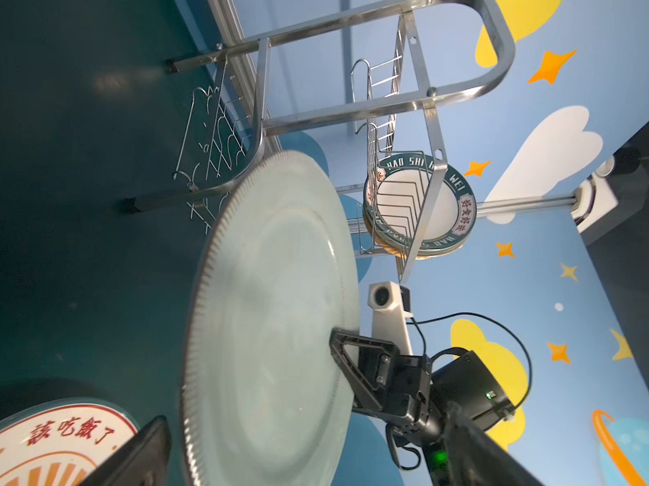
The spot at x=558, y=280 is it farther from camera than the spot at x=97, y=411? Yes or no?
Answer: yes
Work out how far the spot at x=332, y=395 is from the camera's viewpoint. Give it in millimetres.
Answer: 216
Pick the farther one: the spot at x=553, y=148 or the spot at x=289, y=326.
Answer: spot at x=553, y=148
